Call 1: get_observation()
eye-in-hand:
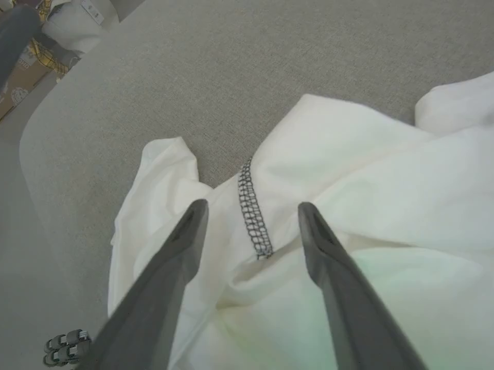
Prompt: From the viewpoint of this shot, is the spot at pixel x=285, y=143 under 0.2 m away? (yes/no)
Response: yes

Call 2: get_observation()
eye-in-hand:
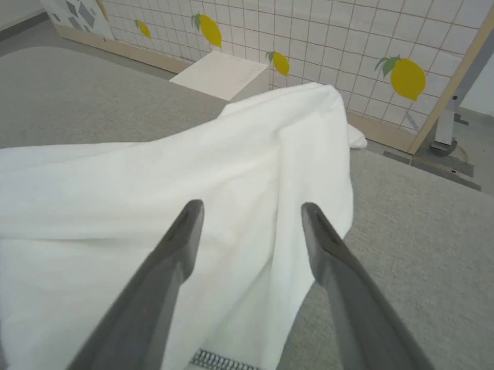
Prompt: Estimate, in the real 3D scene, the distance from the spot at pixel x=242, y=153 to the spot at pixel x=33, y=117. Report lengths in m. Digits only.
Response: 0.262

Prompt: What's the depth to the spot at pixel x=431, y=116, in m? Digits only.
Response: 0.625

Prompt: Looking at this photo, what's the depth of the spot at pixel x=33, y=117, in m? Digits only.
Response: 0.283

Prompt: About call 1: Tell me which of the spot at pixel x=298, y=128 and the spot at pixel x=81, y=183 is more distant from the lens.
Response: spot at pixel x=81, y=183

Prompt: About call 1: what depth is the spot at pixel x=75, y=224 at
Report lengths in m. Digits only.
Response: 0.264

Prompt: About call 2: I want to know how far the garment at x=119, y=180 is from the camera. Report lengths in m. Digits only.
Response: 0.190

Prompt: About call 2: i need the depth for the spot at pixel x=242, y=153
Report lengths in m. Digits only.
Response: 0.202

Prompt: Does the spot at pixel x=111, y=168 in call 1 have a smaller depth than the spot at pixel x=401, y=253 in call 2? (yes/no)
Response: no

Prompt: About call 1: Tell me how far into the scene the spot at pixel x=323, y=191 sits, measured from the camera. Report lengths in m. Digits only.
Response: 0.143

